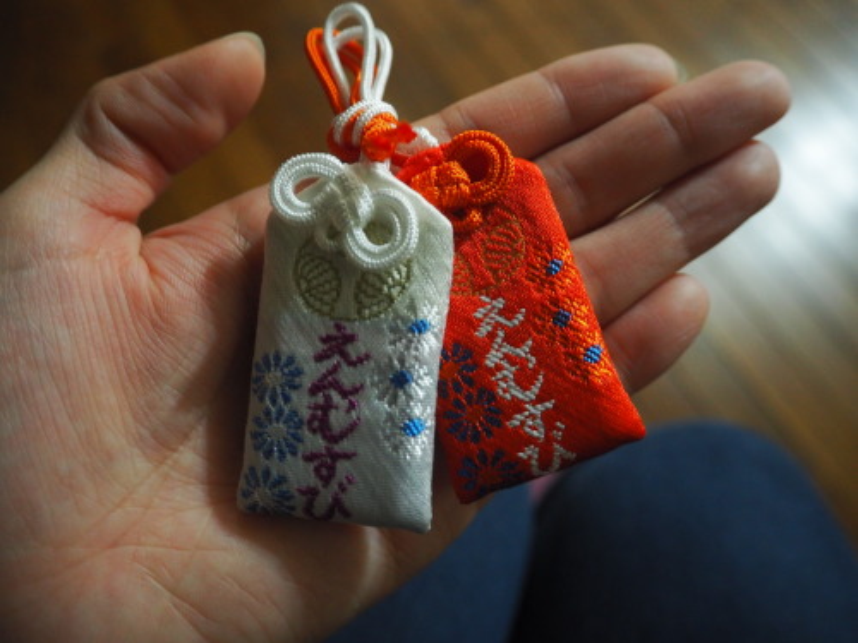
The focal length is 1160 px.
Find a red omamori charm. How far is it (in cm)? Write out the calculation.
Location: (515, 326)
Edge pixels: (477, 131), (543, 474)
Size in the image = √((543 - 477)² + (474 - 131)²) = 349 px
Physical size ≈ 6.0 cm
Depth = focal length · physical size / size in the image = 1160 · 6.0 / 349 = 19.9 cm
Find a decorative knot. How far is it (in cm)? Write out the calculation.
Location: (462, 175)
Edge pixels: (414, 189), (513, 162)
Size in the image = √((513 - 414)² + (189 - 162)²) = 103 px
Physical size ≈ 1.8 cm
Depth = focal length · physical size / size in the image = 1160 · 1.8 / 103 = 20.3 cm
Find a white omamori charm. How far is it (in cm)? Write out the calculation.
Location: (345, 347)
Edge pixels: (338, 518), (356, 165)
Size in the image = √((356 - 338)² + (518 - 165)²) = 353 px
Physical size ≈ 5.9 cm
Depth = focal length · physical size / size in the image = 1160 · 5.9 / 353 = 19.4 cm
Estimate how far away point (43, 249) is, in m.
0.20
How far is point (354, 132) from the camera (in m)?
0.20
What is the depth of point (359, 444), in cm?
19.1
